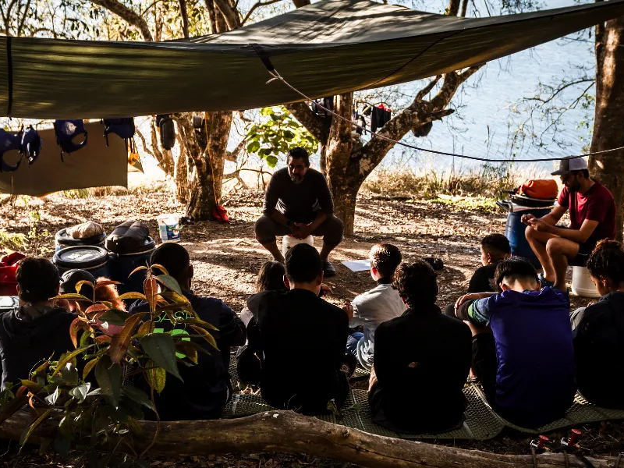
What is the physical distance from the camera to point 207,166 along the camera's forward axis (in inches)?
273

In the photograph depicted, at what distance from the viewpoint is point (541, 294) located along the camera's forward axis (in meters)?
2.44

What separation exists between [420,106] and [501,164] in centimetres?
372

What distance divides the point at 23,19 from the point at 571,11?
514cm

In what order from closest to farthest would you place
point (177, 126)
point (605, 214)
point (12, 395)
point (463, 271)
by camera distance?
point (12, 395), point (605, 214), point (463, 271), point (177, 126)

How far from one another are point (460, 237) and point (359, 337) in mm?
3333

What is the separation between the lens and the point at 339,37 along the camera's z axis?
361 centimetres

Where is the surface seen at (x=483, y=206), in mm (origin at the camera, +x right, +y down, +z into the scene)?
(2116, -341, 7767)

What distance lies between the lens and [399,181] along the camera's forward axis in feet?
29.8

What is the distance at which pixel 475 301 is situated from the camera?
8.77 feet

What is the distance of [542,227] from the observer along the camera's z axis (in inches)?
168

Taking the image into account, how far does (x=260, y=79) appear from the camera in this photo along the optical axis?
3.09m

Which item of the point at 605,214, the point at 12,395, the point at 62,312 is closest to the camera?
the point at 12,395

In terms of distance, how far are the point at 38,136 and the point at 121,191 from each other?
387 centimetres

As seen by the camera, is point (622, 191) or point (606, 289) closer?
point (606, 289)

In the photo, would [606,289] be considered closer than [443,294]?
Yes

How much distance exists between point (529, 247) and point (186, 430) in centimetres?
370

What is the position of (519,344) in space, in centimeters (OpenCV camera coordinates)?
(81, 43, 246)

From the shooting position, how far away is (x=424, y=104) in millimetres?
5909

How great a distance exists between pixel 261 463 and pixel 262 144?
5.51 metres

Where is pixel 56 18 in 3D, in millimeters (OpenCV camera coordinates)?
(-3224, -2723, 8001)

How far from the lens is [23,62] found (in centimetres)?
248

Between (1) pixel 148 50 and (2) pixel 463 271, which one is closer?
(1) pixel 148 50
